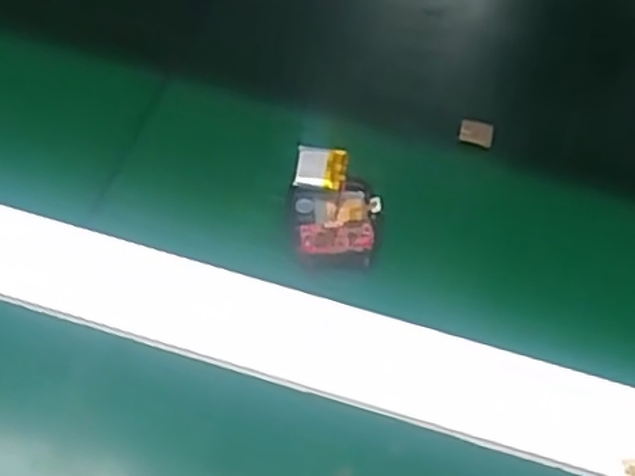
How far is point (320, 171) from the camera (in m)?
0.319
